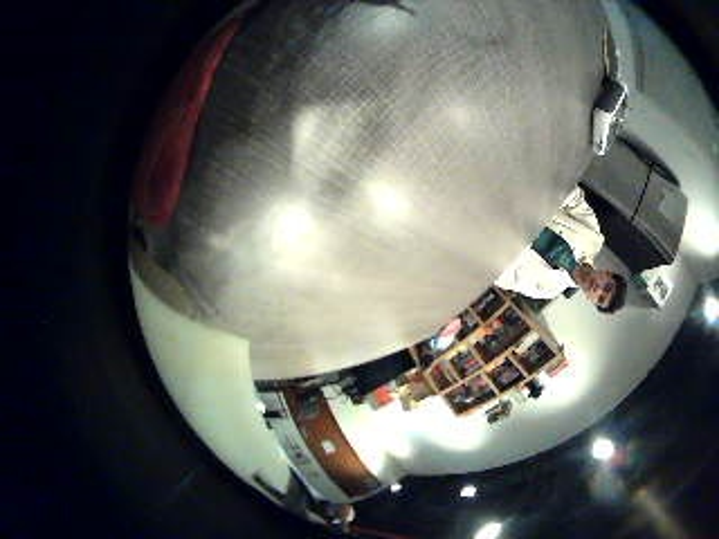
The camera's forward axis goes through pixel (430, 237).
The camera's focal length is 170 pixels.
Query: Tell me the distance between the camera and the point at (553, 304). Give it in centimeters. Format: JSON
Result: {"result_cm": 154.4}
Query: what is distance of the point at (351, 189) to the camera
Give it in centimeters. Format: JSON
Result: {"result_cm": 8.2}
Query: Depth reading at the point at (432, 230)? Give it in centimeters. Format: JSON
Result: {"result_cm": 14.3}
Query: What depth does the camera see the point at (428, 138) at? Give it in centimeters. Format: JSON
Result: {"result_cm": 8.7}
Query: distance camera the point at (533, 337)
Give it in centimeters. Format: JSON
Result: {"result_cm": 136.6}
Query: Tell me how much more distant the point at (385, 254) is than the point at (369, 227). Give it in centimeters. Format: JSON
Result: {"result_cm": 2.4}
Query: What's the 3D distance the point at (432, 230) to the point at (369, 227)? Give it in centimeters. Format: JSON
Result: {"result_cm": 5.6}
